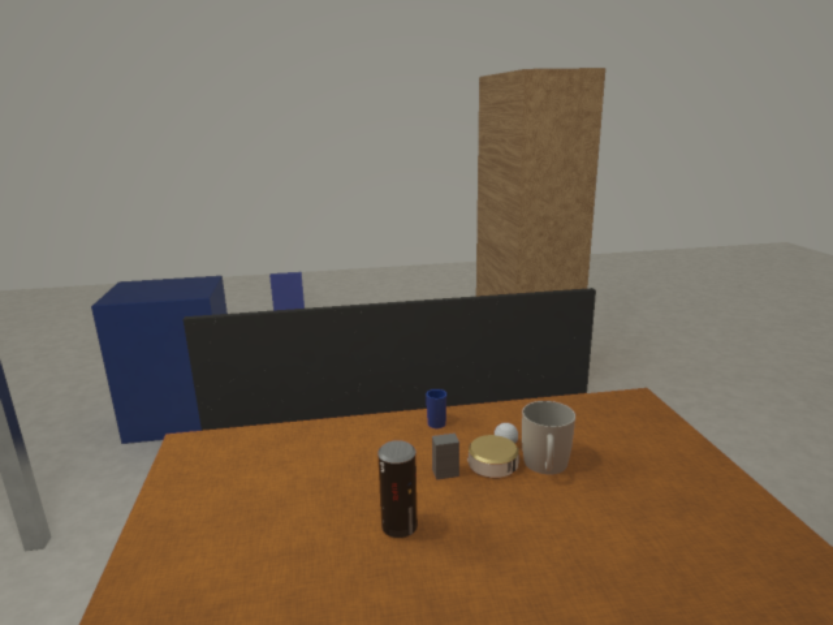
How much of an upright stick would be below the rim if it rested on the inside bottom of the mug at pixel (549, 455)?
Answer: 0.087 m
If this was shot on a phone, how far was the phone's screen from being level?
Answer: 70 deg
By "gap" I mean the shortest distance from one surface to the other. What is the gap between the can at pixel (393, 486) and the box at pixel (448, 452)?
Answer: 0.100 m
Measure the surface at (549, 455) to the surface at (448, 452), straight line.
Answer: 0.161 m
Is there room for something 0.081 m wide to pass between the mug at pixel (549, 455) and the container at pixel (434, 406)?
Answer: yes
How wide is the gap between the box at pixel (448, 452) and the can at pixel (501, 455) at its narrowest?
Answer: 0.023 m
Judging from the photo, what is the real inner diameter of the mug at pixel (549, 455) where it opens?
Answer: 0.083 m
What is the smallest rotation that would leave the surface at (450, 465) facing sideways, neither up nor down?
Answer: 0 deg
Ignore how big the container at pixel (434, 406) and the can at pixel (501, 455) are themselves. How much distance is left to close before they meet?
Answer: 0.104 m
